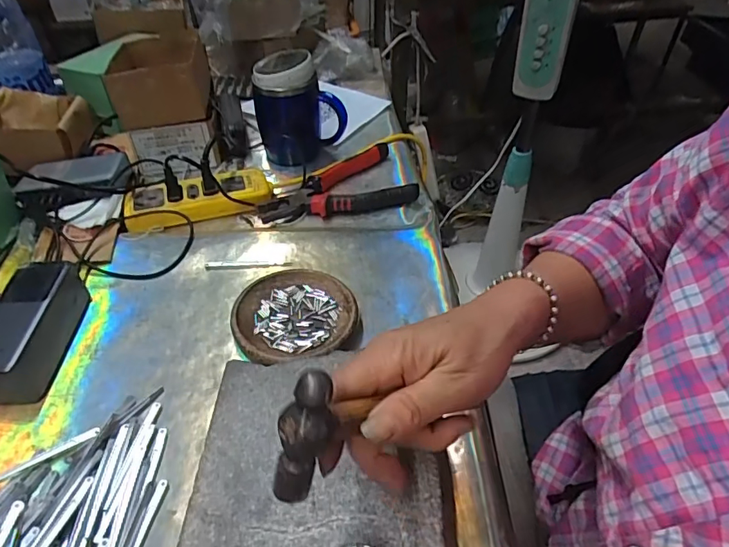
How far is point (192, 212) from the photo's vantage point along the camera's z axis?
0.576 meters

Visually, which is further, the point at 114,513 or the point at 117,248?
the point at 117,248

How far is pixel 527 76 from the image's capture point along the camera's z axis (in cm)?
79.4

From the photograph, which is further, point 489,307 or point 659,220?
point 659,220

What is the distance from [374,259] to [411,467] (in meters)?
0.254

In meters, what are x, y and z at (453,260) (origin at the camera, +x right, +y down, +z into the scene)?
(0.218, -0.031, 1.246)

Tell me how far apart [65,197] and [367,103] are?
0.461m

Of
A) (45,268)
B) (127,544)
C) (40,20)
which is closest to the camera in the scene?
(127,544)

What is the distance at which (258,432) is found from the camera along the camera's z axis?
0.328 meters

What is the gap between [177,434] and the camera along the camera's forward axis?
1.267 feet

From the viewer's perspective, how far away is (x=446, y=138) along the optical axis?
1666 millimetres

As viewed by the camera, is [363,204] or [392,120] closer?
[363,204]

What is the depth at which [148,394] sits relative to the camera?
16.09 inches

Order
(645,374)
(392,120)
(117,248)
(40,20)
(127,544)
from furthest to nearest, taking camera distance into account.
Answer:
(40,20) → (392,120) → (117,248) → (127,544) → (645,374)

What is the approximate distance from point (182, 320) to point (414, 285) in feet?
0.761

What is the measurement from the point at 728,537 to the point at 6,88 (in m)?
0.850

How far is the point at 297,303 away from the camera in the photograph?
1.554 feet

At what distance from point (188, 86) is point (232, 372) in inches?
14.82

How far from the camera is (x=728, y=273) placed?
263 mm

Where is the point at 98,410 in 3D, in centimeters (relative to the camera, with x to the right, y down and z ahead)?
(-22.4, 11.6, 39.8)

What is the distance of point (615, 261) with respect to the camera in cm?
36.5

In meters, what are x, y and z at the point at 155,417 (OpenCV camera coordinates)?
(-0.172, 0.119, 0.393)

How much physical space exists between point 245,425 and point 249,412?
0.034 ft
